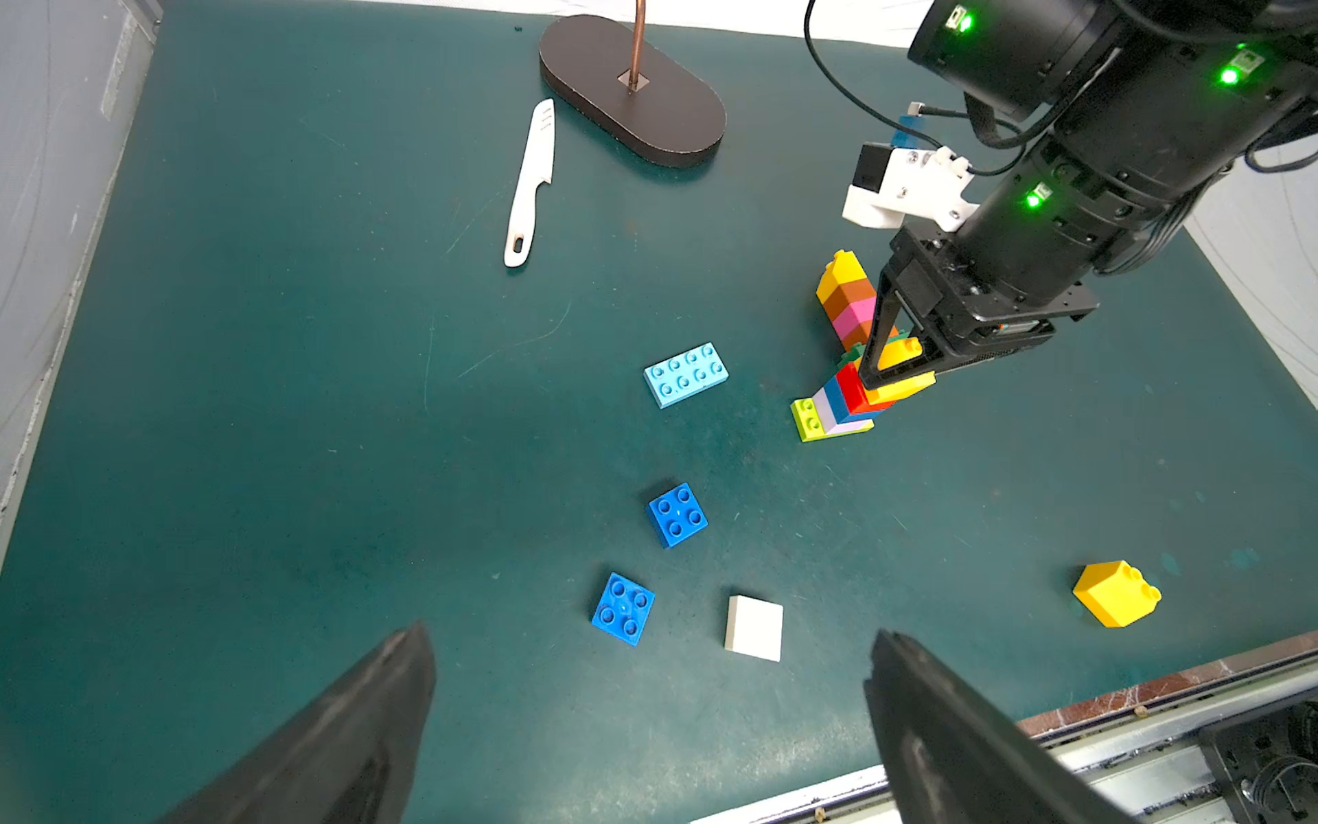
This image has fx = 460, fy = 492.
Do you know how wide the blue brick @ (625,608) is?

3.2 cm.

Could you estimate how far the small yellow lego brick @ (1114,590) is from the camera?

34.2 cm.

